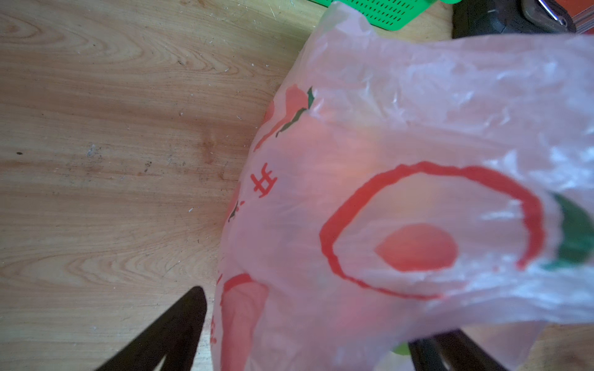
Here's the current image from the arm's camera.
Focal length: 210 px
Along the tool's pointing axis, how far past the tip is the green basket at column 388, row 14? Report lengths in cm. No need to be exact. 31 cm
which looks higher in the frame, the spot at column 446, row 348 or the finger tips the finger tips
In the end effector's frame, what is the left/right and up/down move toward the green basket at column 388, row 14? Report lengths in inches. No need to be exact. 5 in right / 6 in up
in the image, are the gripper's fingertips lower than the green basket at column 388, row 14 yes
